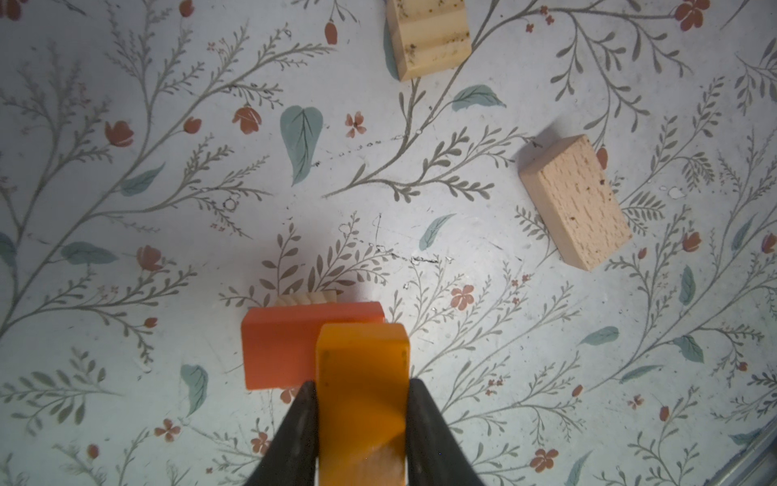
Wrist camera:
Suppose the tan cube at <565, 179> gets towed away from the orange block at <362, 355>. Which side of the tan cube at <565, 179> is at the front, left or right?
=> right
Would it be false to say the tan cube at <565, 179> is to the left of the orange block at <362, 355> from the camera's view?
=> yes
